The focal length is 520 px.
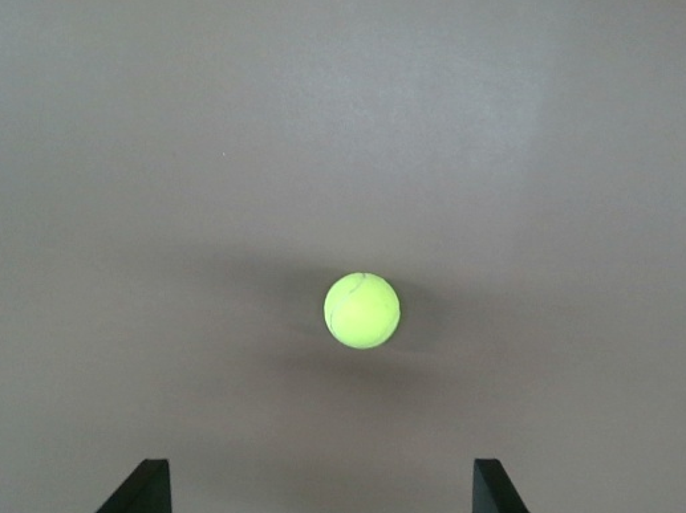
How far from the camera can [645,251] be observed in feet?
1.467

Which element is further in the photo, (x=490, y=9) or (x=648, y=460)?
(x=648, y=460)

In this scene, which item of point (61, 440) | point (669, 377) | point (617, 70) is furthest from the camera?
point (61, 440)

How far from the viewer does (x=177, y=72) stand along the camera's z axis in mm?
458

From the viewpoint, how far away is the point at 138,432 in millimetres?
515

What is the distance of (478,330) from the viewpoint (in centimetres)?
47.1

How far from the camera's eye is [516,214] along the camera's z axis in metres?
0.452

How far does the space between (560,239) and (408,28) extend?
0.225 metres

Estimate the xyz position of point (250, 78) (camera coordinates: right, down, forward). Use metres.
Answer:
(-0.081, -0.154, 0.454)

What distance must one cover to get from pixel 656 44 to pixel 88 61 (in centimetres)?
48.6

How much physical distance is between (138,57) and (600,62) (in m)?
0.396

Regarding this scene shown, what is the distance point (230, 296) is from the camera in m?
0.486

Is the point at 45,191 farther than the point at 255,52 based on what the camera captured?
Yes

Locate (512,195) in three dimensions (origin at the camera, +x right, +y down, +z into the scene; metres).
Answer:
(0.149, -0.053, 0.450)

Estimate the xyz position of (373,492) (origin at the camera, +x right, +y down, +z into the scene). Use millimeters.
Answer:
(31, 236, 504)

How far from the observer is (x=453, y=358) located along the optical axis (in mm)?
477

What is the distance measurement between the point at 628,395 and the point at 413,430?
0.204 meters

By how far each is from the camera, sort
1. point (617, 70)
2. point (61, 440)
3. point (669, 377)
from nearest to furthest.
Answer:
point (617, 70) < point (669, 377) < point (61, 440)

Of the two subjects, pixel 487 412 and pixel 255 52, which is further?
pixel 487 412

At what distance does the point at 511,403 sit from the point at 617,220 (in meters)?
0.193

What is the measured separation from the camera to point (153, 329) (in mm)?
497

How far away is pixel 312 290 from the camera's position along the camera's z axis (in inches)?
18.84

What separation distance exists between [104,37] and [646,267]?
521 millimetres
